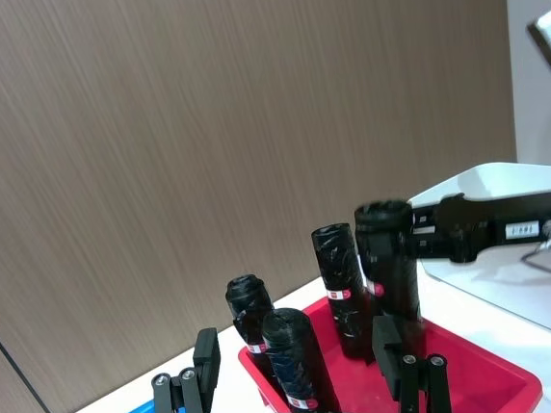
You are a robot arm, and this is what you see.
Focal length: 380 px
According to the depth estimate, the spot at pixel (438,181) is 74.8 cm from the camera.
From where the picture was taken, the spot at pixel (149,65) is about 48.0 cm away.
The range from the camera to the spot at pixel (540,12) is 68.3 cm.
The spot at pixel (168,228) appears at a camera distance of 52.6 cm.
